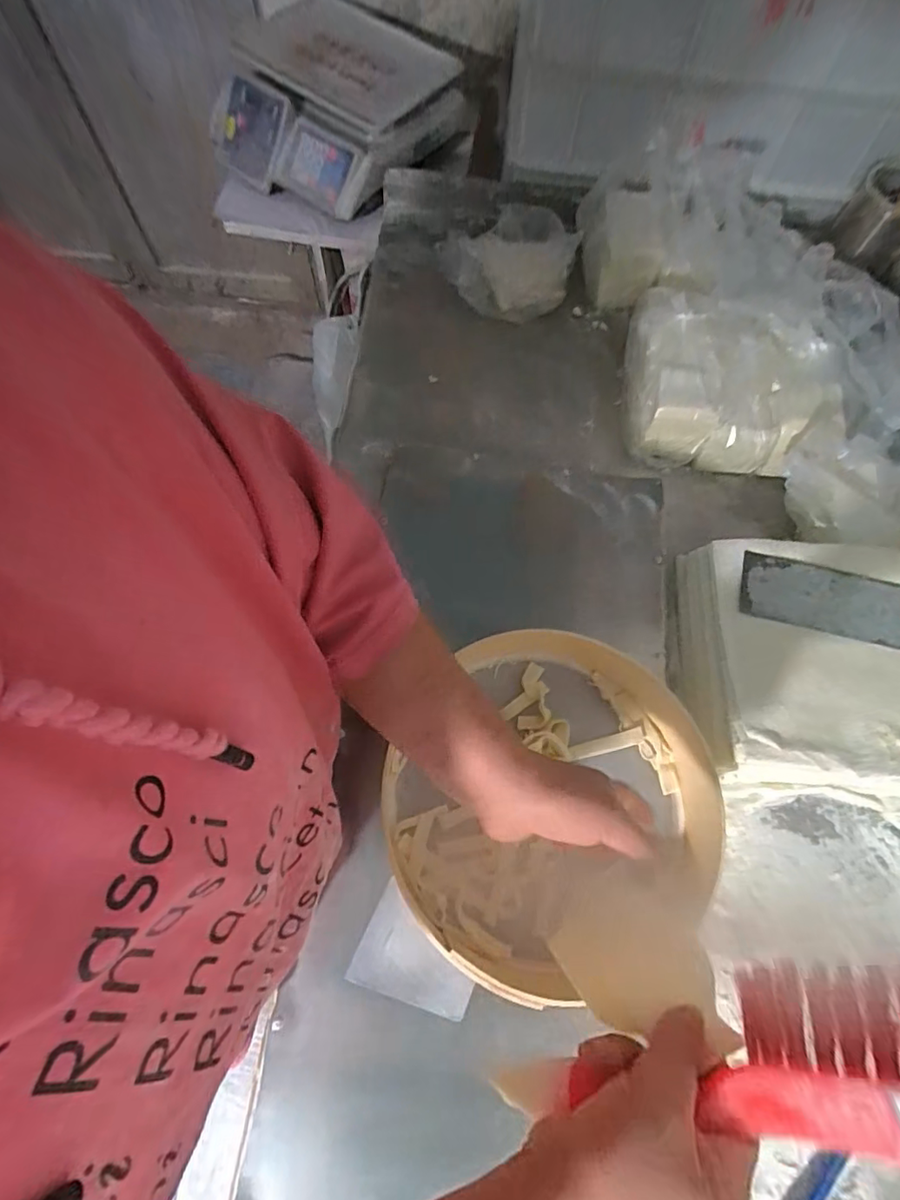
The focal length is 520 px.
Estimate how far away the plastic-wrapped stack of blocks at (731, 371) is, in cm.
65.6
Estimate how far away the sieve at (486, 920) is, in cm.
47.1
